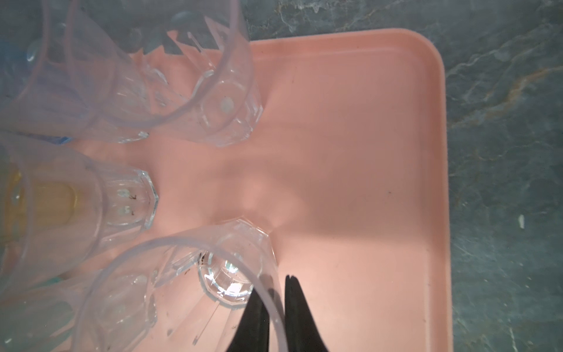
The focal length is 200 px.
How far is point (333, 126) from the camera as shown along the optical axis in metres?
0.159

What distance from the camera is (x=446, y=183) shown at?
133mm

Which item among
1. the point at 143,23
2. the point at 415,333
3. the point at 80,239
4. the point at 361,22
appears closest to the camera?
the point at 80,239

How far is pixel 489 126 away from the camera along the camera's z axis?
0.145 metres

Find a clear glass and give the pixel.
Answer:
[213,274]

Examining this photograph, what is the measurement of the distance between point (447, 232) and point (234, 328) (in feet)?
0.511

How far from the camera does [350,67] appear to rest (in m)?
0.159

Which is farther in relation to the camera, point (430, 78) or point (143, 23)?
point (143, 23)

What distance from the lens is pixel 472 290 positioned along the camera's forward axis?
141 millimetres

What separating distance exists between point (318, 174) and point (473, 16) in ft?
0.533

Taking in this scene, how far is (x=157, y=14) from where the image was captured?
192 millimetres

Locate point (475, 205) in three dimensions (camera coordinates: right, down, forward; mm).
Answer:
(146, 21, 144)

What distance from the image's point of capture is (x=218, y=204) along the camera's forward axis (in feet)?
0.559

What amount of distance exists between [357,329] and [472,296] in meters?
0.084

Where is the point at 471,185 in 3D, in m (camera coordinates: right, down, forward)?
(0.145, 0.008, 0.145)

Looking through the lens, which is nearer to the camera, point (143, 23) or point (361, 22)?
point (361, 22)

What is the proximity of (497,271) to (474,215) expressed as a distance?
0.038 metres

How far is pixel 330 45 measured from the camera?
15.7 centimetres
